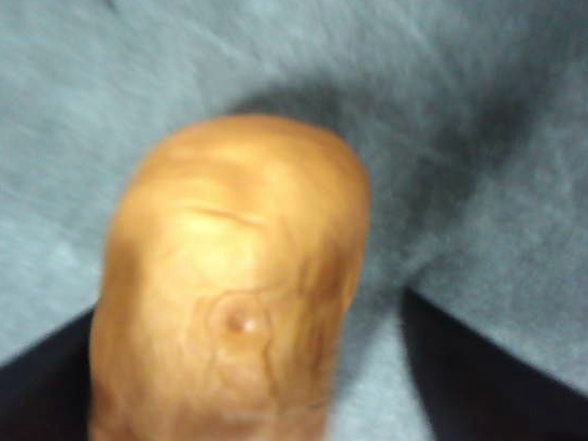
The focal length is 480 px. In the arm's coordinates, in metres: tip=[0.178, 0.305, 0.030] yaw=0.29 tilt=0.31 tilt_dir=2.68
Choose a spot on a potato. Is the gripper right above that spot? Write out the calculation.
Potato: at (233, 289)
Spot straight below the gripper: (265, 306)
Offset right in the image ≈ 0.004 m
Offset up in the image ≈ 0.022 m
Image right, in the arm's axes = (cos(yaw), sin(yaw)) = (cos(0.29), sin(0.29)) = (0.958, 0.286)
Image up, in the arm's axes = (-sin(yaw), cos(yaw)) = (-0.286, 0.958)
Move = offset right × image right + offset up × image up = 0.004 × (0.958, 0.286) + 0.022 × (-0.286, 0.958) = (-0.002, 0.022) m
New position = tip + move = (0.178, 0.305) + (-0.002, 0.022) = (0.176, 0.327) m
Length of the move = √((-0.002)² + 0.022²) = 0.022 m
Lined up (within 0.02 m)? 0.022 ≥ 0.02, so no
